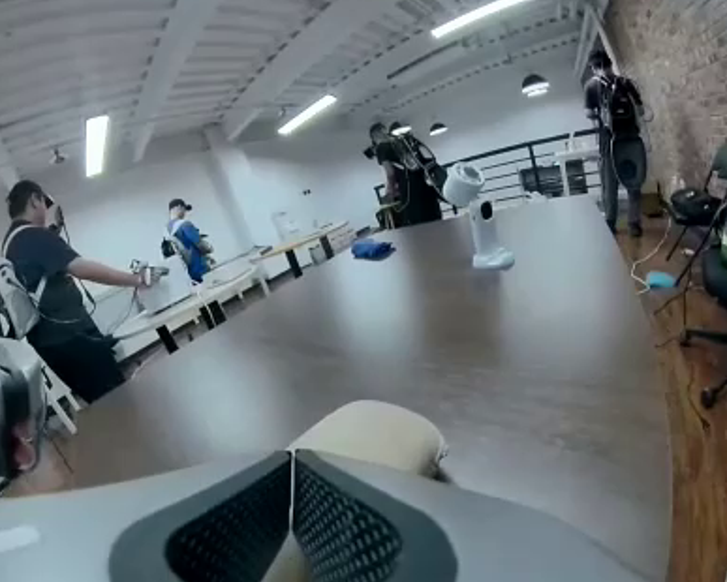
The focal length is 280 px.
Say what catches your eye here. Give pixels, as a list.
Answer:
- case [376,432]
- benches [226,291]

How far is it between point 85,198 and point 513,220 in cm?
479.0

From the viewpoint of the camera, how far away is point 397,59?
13.201 ft

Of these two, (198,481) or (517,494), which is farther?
(517,494)

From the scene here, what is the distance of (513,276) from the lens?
43.9 centimetres

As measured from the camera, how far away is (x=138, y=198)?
10.868ft

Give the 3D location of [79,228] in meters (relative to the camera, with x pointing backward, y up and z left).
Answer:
(-2.669, 0.984, 3.802)

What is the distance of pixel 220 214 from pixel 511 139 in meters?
5.22

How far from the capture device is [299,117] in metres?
4.24

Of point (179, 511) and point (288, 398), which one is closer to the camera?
point (179, 511)

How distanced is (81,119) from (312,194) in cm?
405.0

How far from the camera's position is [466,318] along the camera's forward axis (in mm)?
368

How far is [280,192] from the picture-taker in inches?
199.16

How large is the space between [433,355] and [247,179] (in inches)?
205.18

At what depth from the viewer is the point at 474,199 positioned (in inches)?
18.93

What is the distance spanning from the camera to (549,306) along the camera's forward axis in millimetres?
332

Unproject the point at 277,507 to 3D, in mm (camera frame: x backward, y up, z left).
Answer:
(-85, -81, 28)

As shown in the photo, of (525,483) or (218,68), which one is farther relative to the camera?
(218,68)
